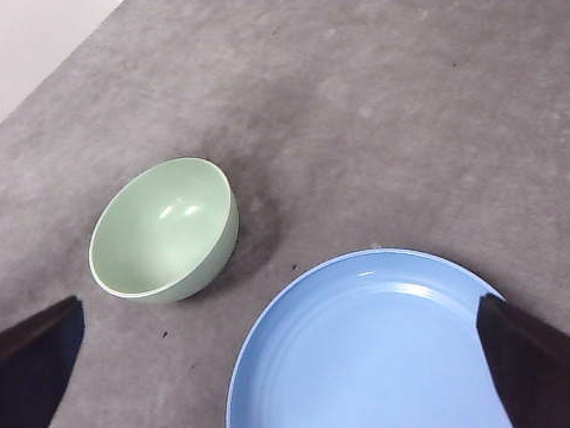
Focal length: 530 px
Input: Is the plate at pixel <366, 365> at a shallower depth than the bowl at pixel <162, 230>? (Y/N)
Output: Y.
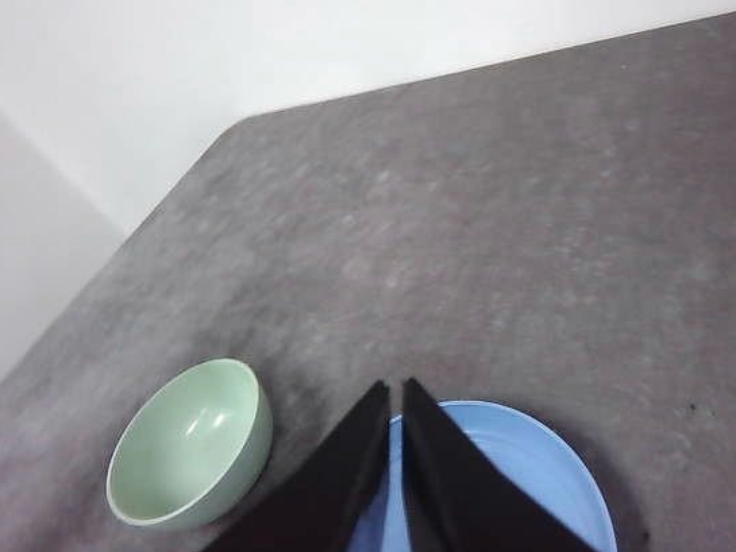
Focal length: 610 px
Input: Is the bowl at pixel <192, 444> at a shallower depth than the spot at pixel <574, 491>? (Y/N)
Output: N.
